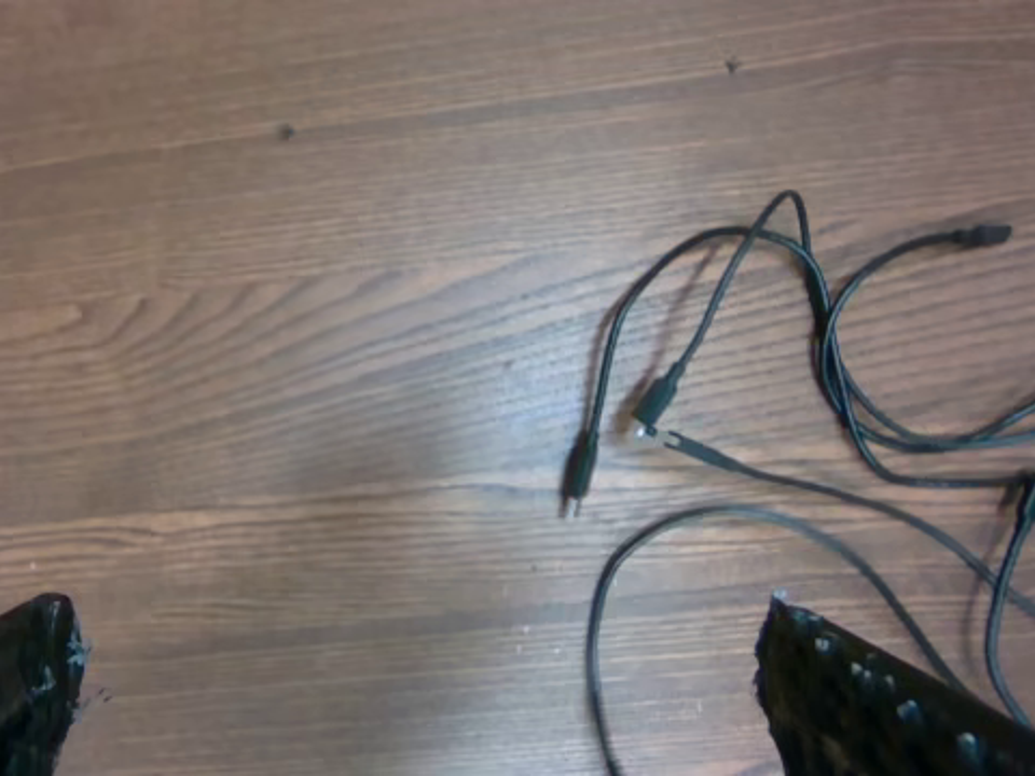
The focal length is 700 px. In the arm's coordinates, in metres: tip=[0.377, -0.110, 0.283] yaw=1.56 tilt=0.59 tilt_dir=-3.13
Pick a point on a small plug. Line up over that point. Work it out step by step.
Small plug: pixel (984, 236)
Spot straight below the gripper: (435, 524)
Gap right in the image ≈ 0.307 m
Gap up in the image ≈ 0.161 m
Image right, in the arm's axes = (cos(yaw), sin(yaw)) = (cos(1.56), sin(1.56)) = (0.011, 1.000)
Image up, in the arm's axes = (-sin(yaw), cos(yaw)) = (-1.000, 0.011)
Move = gap right × image right + gap up × image up = 0.307 × (0.011, 1.000) + 0.161 × (-1.000, 0.011) = (-0.158, 0.309) m
New position = tip + move = (0.377, -0.110) + (-0.158, 0.309) = (0.219, 0.199) m
Distance to move = √((-0.158)² + 0.309²) = 0.347 m
Lined up to begin with (within 0.02 m)? 0.347 ≥ 0.02, so no
